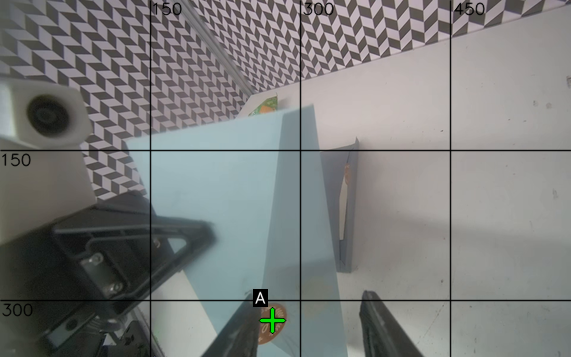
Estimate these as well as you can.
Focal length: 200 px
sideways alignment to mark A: 1.8 cm to the left.
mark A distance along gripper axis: 1.1 cm.
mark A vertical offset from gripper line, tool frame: 3.5 cm down.
